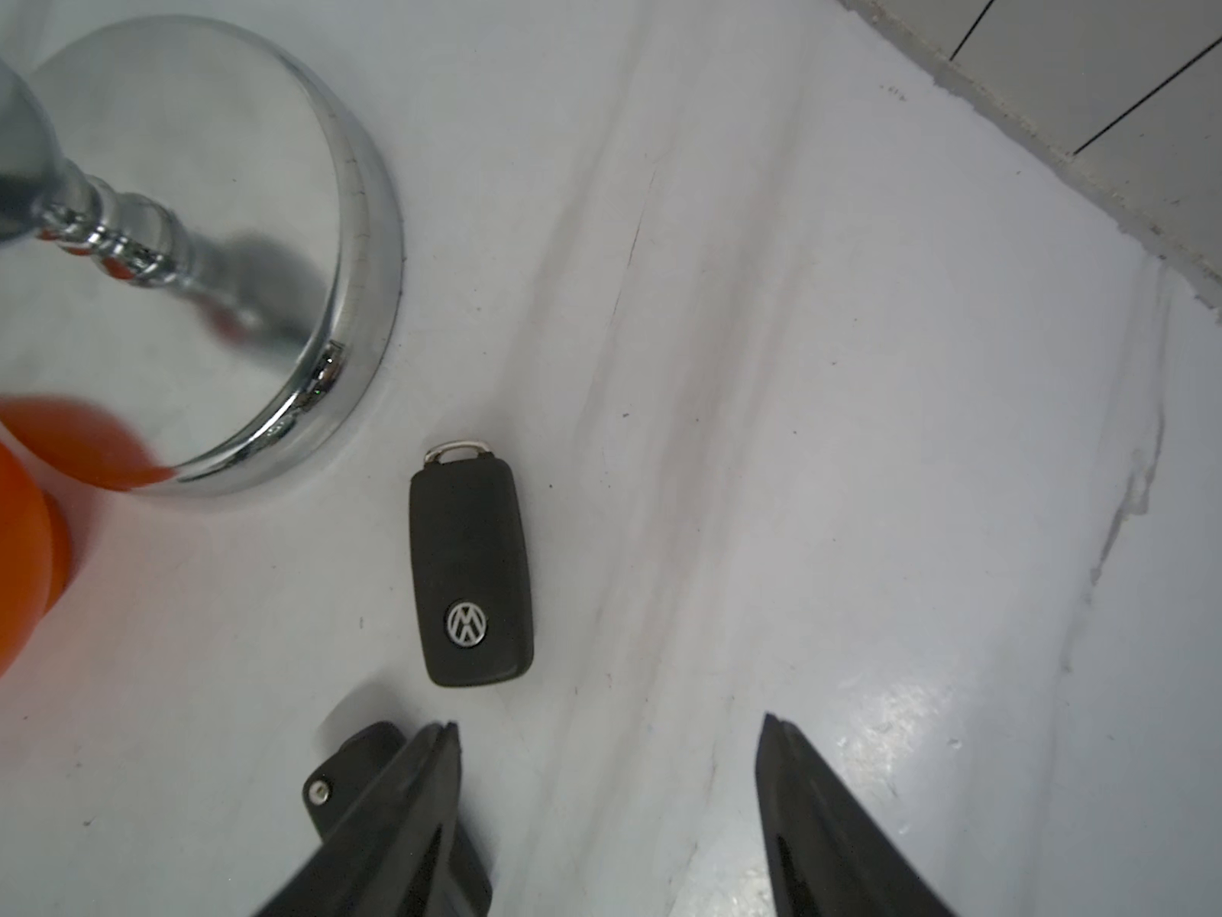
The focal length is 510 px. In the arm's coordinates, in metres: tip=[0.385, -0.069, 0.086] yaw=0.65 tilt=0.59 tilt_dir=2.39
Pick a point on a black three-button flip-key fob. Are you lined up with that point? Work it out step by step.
Black three-button flip-key fob: at (467, 542)
Where the gripper would land: (635, 656)
Error right in the picture ≈ -0.050 m
Error up in the picture ≈ 0.034 m
Picture right, in the arm's axes = (cos(yaw), sin(yaw)) = (cos(0.65), sin(0.65)) = (0.796, 0.605)
Picture up, in the arm's axes = (-sin(yaw), cos(yaw)) = (-0.605, 0.796)
Move = error right · picture right + error up · picture up = -0.050 · (0.796, 0.605) + 0.034 · (-0.605, 0.796) = (-0.060, -0.003) m
Goal = tip + move = (0.385, -0.069) + (-0.060, -0.003) = (0.325, -0.072) m
Length of the move = √((-0.060)² + (-0.003)²) = 0.060 m
Lined up (within 0.02 m)? 0.060 ≥ 0.02, so no
